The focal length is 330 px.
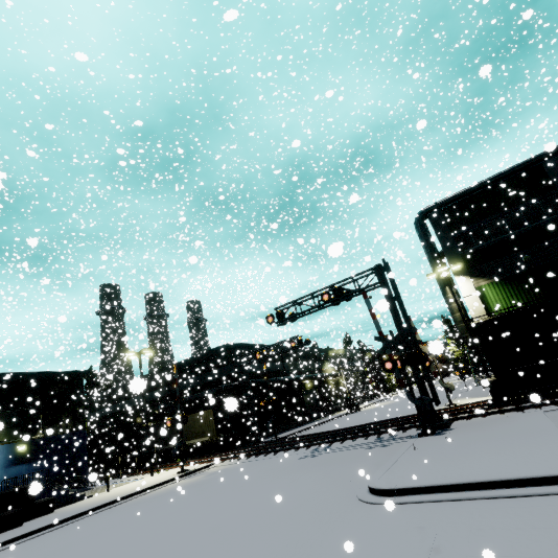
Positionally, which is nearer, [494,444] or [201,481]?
[494,444]

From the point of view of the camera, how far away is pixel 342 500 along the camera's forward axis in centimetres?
967

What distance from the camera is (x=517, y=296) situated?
24.6 m

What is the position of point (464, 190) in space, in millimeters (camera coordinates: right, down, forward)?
(15215, -7082, 28682)

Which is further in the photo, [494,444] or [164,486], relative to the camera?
[164,486]

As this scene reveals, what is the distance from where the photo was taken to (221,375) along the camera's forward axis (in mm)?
37367

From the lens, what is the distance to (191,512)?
39.9ft

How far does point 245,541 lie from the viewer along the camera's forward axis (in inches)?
317

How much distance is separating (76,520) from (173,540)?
10108 millimetres

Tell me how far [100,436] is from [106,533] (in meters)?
32.2

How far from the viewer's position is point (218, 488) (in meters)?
15.6

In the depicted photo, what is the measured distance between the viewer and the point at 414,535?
21.2 feet

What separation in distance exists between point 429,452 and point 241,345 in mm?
29082

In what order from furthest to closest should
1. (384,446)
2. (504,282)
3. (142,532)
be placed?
(504,282) → (384,446) → (142,532)

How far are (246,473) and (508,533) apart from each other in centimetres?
1490

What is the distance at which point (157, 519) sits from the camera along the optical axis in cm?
1222

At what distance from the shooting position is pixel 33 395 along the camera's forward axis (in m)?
28.9

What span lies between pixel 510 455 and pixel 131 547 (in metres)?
11.6

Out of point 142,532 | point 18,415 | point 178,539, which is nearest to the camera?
point 178,539

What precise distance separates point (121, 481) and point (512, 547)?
30353 millimetres

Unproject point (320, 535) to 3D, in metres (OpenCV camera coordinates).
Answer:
(0.95, 5.98, 7.43)

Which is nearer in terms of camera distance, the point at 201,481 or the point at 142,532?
the point at 142,532

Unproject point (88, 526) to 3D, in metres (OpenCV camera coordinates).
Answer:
(-8.46, 11.01, 13.82)
